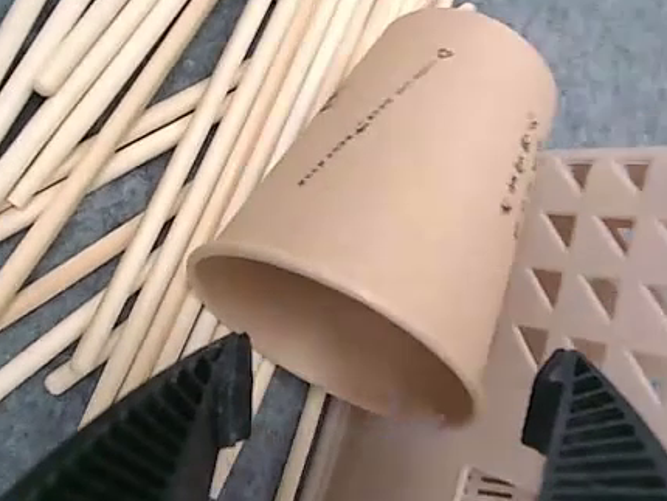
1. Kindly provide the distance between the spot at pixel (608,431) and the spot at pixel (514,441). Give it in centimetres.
I'd say 8.0 centimeters.
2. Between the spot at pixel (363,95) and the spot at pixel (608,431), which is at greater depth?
The spot at pixel (363,95), by depth.
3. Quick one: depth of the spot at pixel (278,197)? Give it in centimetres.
It's about 14.7 centimeters away.
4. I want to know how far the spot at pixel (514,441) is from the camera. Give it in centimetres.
17.7 centimeters, roughly.
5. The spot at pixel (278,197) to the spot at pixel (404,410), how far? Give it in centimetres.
~6.7 centimeters
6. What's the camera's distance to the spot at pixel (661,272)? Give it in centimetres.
That's 16.2 centimeters.
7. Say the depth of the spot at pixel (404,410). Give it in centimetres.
The spot at pixel (404,410) sits about 17.8 centimeters away.
